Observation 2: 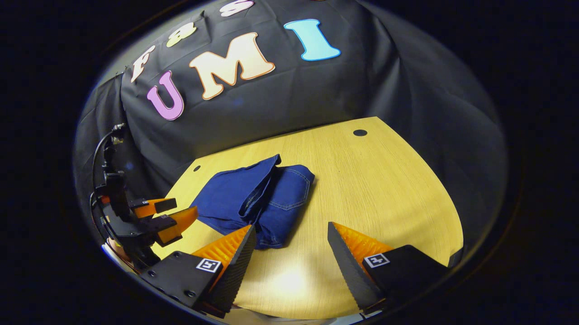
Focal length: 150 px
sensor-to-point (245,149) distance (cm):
69.6
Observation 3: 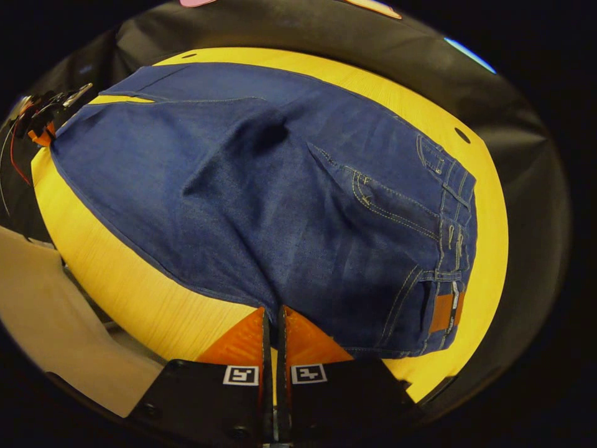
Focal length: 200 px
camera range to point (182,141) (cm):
18.6
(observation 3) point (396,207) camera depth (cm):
19.5
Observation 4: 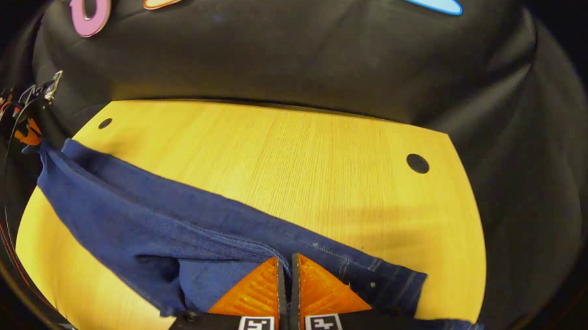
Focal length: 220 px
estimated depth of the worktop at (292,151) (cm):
39.8
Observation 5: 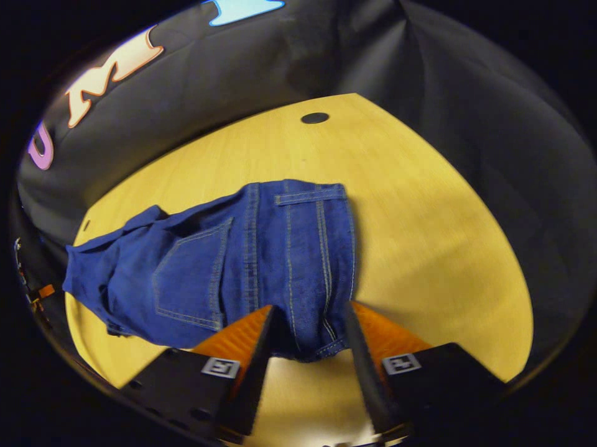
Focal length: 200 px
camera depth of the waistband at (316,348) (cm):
11.8
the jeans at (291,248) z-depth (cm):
15.7
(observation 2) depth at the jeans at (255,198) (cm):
30.1
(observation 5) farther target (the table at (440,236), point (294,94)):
point (294,94)
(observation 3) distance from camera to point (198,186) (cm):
16.5
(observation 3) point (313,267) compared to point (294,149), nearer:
point (313,267)
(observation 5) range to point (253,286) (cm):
14.9
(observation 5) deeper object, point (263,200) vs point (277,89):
point (277,89)
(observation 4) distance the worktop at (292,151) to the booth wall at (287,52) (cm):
22.8
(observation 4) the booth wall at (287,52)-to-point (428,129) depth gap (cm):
10.1
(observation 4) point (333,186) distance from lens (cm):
34.5
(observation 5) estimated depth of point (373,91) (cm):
39.2
